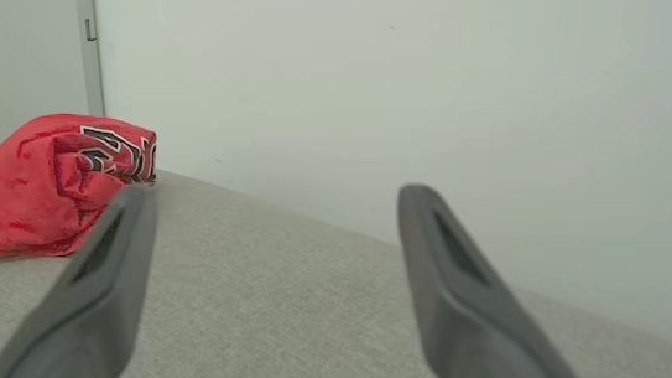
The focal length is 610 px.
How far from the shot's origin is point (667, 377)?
0.394 meters

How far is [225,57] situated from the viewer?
818 mm

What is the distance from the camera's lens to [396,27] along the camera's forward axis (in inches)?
26.39

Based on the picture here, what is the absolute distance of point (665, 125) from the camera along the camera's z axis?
0.561m

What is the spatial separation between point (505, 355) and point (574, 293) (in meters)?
0.613

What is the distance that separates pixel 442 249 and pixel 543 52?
55.6cm

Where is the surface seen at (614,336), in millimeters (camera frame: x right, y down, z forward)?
(189, 100, 434)

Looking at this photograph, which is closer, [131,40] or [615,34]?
[615,34]

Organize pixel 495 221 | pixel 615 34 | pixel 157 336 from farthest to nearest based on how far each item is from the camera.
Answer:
pixel 495 221 > pixel 615 34 > pixel 157 336

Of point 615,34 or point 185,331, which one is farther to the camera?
point 615,34

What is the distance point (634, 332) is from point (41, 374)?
461 millimetres

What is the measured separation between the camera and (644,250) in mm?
597

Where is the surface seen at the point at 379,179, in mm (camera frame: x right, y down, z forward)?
(50, -12, 734)

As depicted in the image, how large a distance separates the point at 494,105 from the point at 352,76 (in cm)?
17.1

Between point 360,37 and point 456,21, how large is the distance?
11.5cm

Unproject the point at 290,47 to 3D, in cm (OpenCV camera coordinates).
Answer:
(-5.9, -17.9, 75.5)

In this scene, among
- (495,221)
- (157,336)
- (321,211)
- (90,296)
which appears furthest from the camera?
(321,211)

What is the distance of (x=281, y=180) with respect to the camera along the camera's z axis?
820 mm

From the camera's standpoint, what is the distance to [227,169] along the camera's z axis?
87.7 centimetres

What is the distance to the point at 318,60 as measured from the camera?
73.7cm

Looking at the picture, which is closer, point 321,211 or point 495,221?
point 495,221

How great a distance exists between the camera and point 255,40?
2.568ft

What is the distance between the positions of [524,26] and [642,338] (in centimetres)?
30.7
